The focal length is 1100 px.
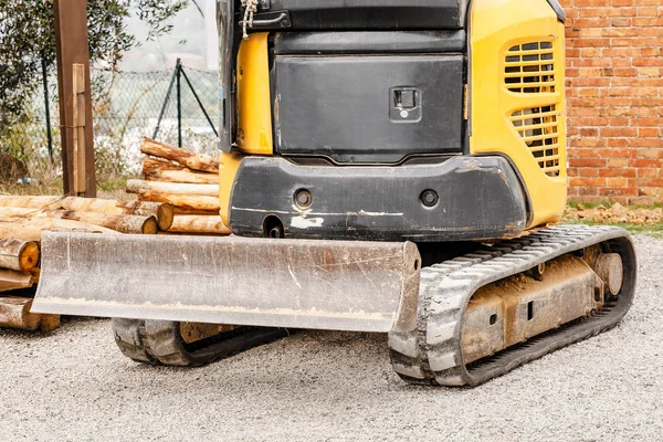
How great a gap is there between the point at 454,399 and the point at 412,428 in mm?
463

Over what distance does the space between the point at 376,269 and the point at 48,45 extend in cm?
953

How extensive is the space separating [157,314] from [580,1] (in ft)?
22.6

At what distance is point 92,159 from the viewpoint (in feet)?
28.3

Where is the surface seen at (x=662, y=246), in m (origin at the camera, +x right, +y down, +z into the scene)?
(2.71, 0.21, 8.98)

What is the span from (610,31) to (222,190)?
6.11 m

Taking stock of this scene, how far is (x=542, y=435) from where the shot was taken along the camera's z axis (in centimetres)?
448

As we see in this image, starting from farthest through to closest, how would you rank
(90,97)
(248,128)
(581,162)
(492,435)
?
1. (581,162)
2. (90,97)
3. (248,128)
4. (492,435)

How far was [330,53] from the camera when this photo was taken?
16.9ft

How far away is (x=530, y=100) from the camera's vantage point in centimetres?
537

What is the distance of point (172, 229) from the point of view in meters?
7.70

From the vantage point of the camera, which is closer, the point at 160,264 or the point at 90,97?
the point at 160,264

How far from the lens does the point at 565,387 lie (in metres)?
5.19

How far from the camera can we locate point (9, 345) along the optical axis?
6.51 m

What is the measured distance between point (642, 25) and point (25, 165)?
711 centimetres

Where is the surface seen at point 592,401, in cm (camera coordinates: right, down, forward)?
(118, 82, 495)

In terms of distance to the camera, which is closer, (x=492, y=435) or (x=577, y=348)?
(x=492, y=435)

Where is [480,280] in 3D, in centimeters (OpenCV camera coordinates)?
(68, 27, 502)

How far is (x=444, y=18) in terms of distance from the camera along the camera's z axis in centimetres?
507

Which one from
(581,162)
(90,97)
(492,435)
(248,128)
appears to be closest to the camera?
(492,435)

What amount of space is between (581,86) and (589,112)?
0.26 meters

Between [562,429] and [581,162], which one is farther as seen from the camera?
[581,162]

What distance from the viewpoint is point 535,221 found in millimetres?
5410
